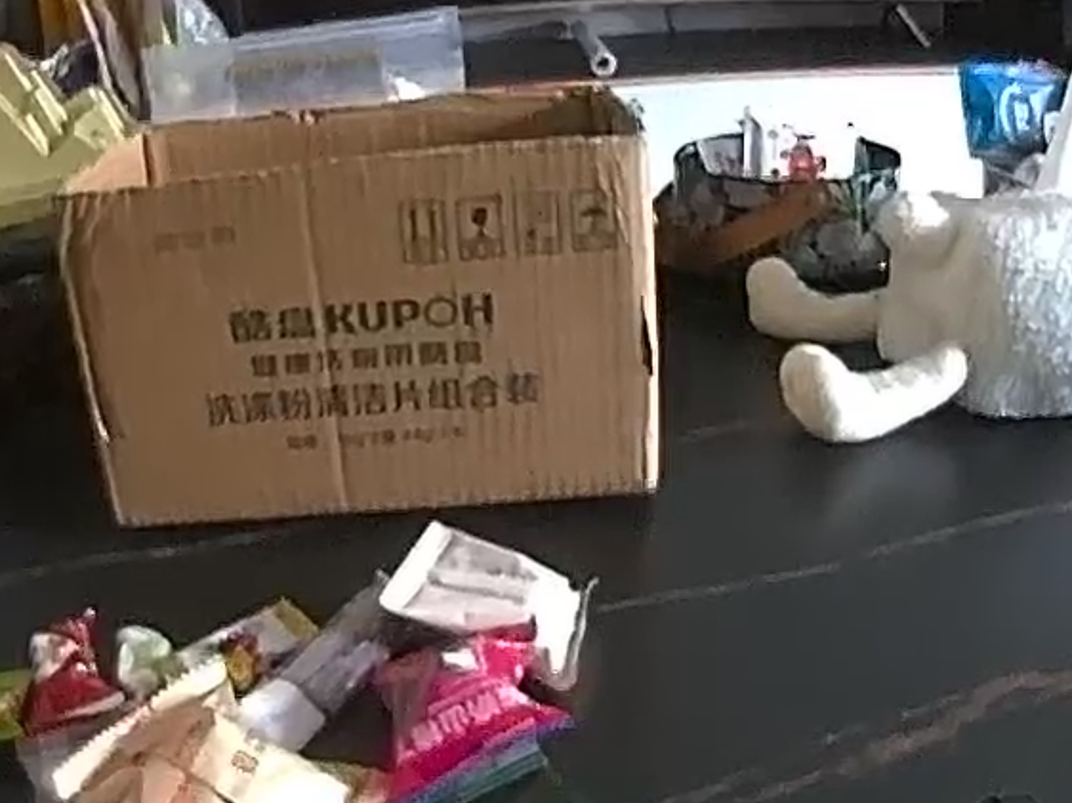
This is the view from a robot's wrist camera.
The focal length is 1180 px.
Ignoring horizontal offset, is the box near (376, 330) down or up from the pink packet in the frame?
up

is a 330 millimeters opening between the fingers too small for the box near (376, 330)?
no

